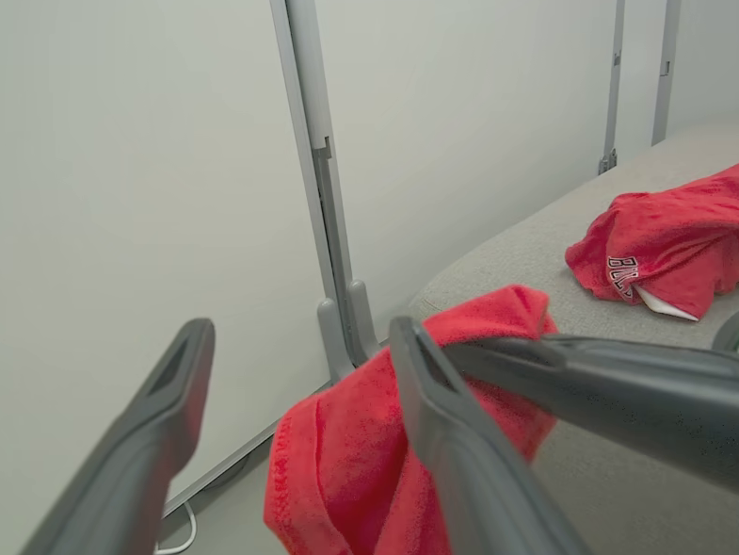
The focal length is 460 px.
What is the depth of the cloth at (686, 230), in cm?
40.3
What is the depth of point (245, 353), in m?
0.72
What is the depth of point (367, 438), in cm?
12.2
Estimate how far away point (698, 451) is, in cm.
8.9
